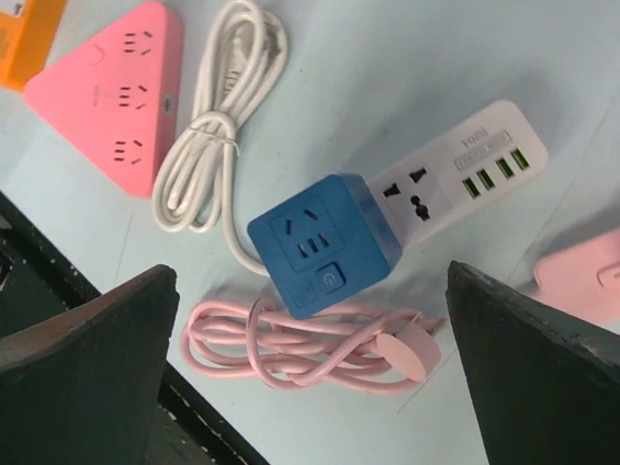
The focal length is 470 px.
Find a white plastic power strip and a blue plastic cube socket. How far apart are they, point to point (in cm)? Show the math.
White plastic power strip: at (487, 157), depth ≈ 27.7 cm
Blue plastic cube socket: at (323, 237), depth ≈ 24.2 cm
Gap in the image plane ≈ 10.8 cm
Depth gap = 27.7 - 24.2 = 3.5 cm
Total distance = √(gap in the image plane² + depth gap²) = √(10.8² + 3.5²) = 11.4 cm
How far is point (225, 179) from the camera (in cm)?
35.6
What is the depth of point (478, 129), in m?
0.279
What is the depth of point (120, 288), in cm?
11.7
